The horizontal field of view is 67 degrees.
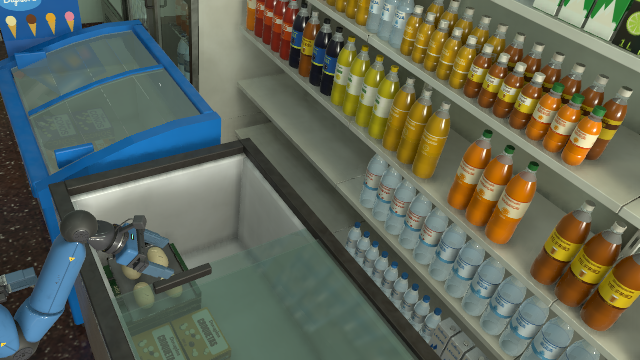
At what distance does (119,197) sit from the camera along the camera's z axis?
1.627 meters

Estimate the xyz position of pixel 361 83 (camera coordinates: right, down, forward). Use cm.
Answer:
(17.5, -40.7, 205.6)

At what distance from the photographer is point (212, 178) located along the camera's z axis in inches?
71.33

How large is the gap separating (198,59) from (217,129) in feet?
3.740

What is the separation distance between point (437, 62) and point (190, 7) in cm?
152.5

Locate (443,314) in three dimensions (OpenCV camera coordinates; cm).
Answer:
(57.9, 63.1, 228.7)

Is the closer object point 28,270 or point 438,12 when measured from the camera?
point 28,270

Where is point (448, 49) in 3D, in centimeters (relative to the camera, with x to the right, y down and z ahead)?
(42.0, -42.7, 159.6)

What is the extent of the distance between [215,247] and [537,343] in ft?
4.112

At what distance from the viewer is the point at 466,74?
1588mm

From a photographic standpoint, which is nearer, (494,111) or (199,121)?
(494,111)

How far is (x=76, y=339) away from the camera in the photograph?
2.073 m

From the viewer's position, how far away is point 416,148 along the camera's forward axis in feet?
6.200

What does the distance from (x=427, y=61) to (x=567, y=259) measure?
778 mm

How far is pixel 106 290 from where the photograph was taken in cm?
125.3

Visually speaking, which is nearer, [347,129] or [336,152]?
[336,152]

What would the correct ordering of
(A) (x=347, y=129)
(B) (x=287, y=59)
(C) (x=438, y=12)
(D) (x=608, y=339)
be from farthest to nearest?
(A) (x=347, y=129) → (B) (x=287, y=59) → (C) (x=438, y=12) → (D) (x=608, y=339)

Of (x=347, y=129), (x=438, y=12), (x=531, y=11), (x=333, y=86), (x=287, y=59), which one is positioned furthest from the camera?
(x=347, y=129)

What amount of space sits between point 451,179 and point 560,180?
410 millimetres

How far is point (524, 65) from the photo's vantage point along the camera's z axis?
4.644 feet

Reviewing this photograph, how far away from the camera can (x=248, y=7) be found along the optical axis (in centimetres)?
265.0

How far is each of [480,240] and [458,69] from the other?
582 mm

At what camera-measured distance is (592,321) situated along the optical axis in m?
1.414
